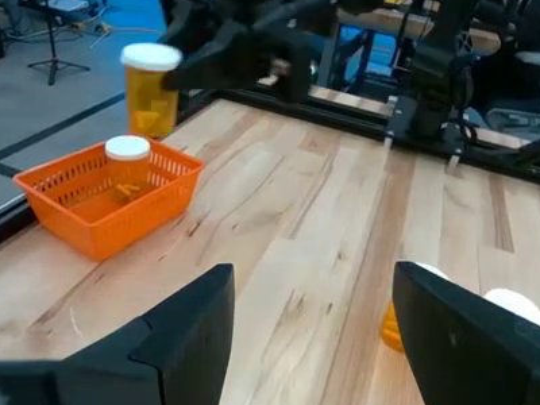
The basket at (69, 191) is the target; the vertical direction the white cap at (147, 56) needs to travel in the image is down.
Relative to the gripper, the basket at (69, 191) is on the left.
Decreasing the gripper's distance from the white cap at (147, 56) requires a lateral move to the left.
